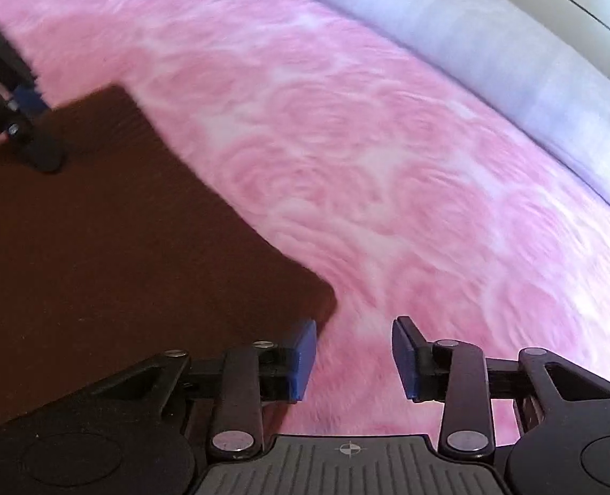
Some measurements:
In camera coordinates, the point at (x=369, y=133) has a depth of 27.7 centimetres.
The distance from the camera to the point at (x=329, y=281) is 18.7 centimetres.
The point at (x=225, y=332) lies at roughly 15.3 centimetres from the camera.
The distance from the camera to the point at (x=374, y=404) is 15.4 centimetres.
